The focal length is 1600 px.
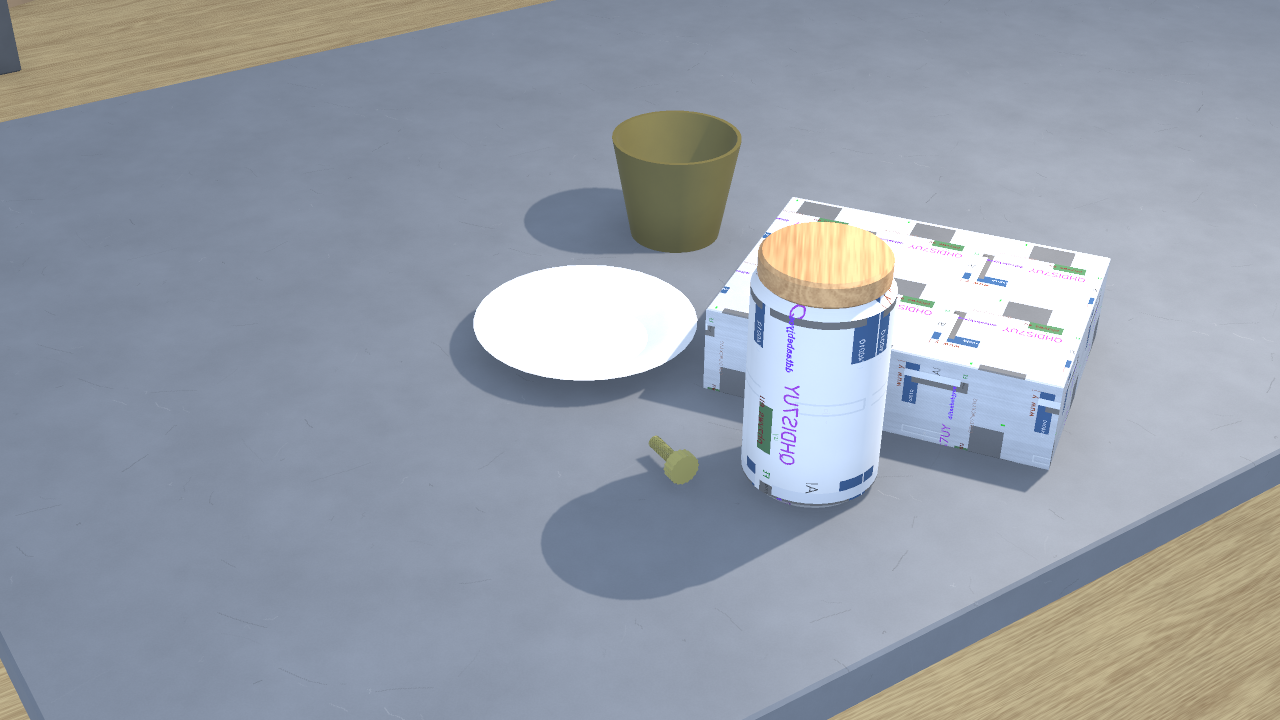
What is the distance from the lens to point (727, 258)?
3.742ft

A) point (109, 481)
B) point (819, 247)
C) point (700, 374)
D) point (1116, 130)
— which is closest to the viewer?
point (819, 247)

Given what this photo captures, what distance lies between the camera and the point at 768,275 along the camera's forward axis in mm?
836

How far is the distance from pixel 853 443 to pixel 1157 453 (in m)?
0.20

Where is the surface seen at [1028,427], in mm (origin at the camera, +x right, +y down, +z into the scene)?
(223, 39, 920)

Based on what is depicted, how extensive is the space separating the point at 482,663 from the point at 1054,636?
114.5cm

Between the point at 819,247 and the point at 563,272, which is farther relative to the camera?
the point at 563,272

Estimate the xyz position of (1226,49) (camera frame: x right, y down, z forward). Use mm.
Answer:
(544, -288, 1488)

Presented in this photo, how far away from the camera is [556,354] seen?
102.3cm

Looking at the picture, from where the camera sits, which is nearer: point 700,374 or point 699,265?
point 700,374

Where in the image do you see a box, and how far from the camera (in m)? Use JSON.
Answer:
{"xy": [954, 332], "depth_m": 0.947}

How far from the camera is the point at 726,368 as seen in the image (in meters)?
0.98

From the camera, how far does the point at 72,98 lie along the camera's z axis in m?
3.02

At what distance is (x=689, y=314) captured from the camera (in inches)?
41.02

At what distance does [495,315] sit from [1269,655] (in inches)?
44.25

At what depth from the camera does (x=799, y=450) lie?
2.858 ft

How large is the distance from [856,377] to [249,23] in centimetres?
276.5

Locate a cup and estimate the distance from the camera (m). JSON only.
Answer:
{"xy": [675, 191], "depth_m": 1.110}

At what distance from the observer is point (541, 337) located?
3.414 ft
